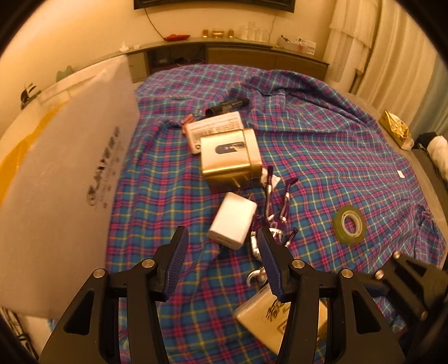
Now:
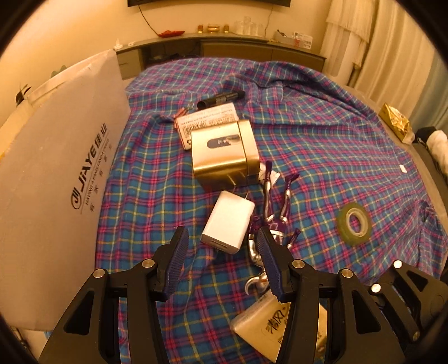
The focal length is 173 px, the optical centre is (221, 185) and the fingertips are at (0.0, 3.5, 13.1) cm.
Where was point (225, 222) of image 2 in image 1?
[229, 220]
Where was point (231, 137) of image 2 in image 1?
[237, 144]
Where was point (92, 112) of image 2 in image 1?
[106, 116]
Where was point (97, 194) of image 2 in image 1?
[110, 193]
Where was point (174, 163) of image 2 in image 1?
[183, 166]
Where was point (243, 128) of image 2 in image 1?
[248, 136]
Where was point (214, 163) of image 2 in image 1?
[221, 167]
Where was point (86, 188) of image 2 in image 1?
[101, 186]
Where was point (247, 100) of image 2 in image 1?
[252, 108]
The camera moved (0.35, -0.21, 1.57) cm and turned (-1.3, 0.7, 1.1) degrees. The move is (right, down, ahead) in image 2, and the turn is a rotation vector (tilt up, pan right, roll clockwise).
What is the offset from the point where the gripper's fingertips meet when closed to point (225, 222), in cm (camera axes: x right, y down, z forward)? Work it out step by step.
Same point in image 1: (229, 220)
Lens distortion: small
Corrected for the turn = (229, 220) rotated by (1.3, -0.7, -1.1) degrees = (227, 216)
Disparity in y = 216 - 222 = -6 px, too small to triangulate
Depth by eye ≈ 12.6 cm
Right of the camera = (x - centre x) · depth / focal length = (225 - 221) · 12.6 / 173 = 0.3 cm
Down from the camera = (y - centre y) · depth / focal length = (222 - 185) · 12.6 / 173 = 2.7 cm
From the fingertips = (right, down, depth) - fingertips = (0.3, 2.7, 12.6) - (0.0, 3.5, 13.1) = (0.3, -0.8, -0.5) cm
Would the fingertips close on that exact spot? yes
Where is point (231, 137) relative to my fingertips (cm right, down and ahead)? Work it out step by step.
Same point in image 1: (237, 144)
Lens distortion: small
Corrected for the turn = (237, 144) rotated by (1.3, -0.7, -1.1) degrees = (234, 140)
Disparity in x = 234 - 231 = 3 px, too small to triangulate
Depth by eye ≈ 13.3 cm
Right of the camera = (x - centre x) · depth / focal length = (231 - 221) · 13.3 / 173 = 0.8 cm
Down from the camera = (y - centre y) · depth / focal length = (137 - 185) · 13.3 / 173 = -3.7 cm
From the fingertips = (right, down, depth) - fingertips = (0.8, -3.7, 13.3) - (0.0, 3.5, 13.1) = (0.8, -7.2, 0.2) cm
Would the fingertips close on that exact spot? no
